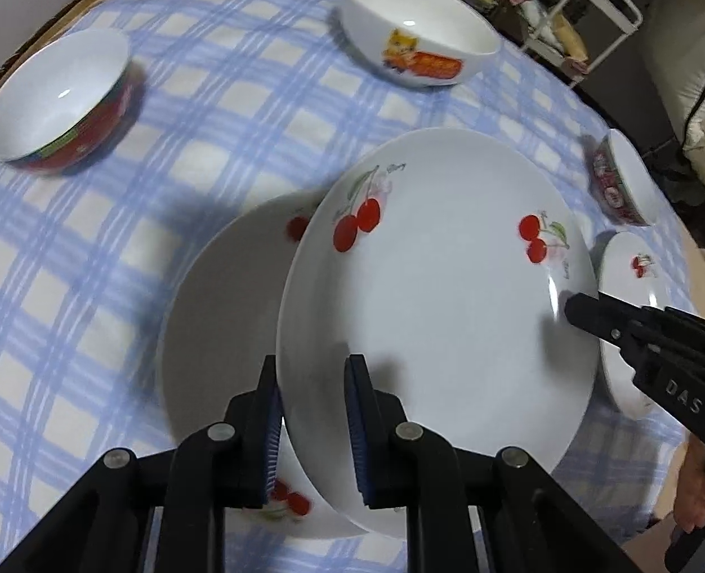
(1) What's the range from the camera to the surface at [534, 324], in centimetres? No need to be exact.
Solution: 18cm
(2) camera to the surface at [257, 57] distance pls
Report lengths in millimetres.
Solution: 207mm
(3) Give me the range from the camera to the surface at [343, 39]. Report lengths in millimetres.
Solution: 242mm
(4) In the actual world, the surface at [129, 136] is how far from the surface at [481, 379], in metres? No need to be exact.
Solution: 0.26m
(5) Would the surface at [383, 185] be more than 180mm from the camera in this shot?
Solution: no
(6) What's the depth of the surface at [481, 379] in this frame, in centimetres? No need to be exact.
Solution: 17cm
